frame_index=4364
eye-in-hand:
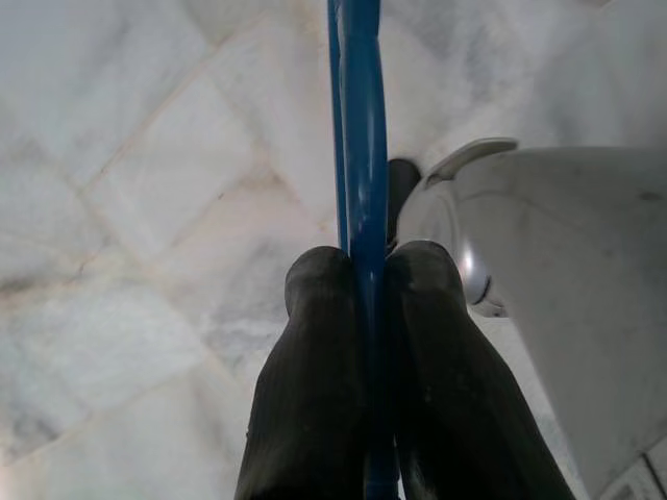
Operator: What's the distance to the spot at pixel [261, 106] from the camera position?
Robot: Approx. 56.0 centimeters.
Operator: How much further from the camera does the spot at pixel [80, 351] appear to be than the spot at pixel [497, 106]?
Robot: Approx. 10.0 centimeters.
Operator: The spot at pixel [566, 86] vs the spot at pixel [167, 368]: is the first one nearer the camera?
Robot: Yes.
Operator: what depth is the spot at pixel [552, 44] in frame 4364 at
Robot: Approx. 52.3 centimeters.
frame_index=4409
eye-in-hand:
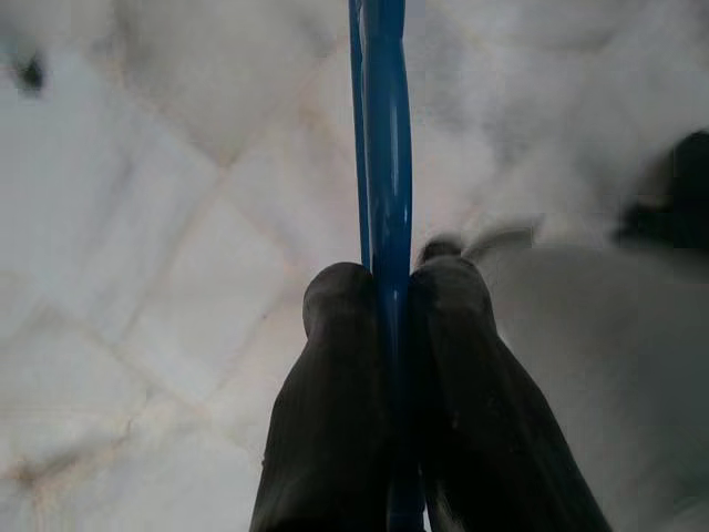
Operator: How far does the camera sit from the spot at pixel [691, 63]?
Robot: Approx. 54.3 centimeters.
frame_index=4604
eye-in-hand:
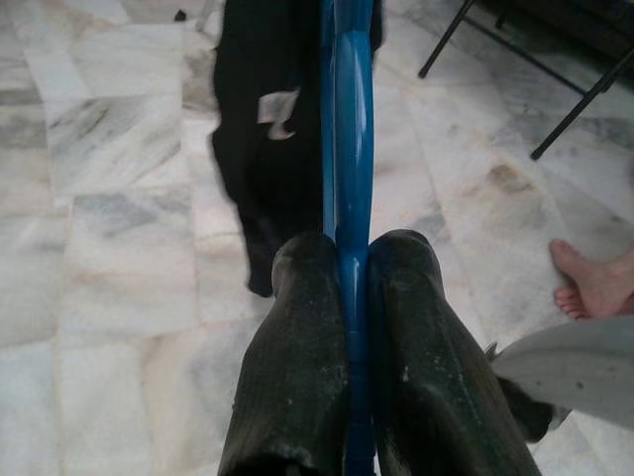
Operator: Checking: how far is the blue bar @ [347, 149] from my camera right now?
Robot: Approx. 8.3 centimeters.
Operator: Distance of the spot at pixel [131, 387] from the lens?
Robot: Approx. 70.1 centimeters.
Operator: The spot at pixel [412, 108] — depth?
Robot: Approx. 110.7 centimeters.
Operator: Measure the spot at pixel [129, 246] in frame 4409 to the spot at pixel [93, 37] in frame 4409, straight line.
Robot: Approx. 26.4 centimeters.
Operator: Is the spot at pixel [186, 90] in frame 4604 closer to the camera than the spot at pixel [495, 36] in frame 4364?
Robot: No.
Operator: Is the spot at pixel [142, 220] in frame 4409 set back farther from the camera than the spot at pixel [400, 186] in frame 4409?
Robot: Yes.
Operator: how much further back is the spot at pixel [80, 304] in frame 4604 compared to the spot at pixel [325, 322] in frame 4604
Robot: Approx. 69.5 centimeters.
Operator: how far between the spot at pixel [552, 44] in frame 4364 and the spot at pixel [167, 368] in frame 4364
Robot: Approx. 69.9 centimeters.
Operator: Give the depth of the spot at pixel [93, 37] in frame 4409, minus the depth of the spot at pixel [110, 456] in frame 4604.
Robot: -10.4 centimeters.
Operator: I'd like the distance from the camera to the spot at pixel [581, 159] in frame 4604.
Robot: Approx. 107.8 centimeters.
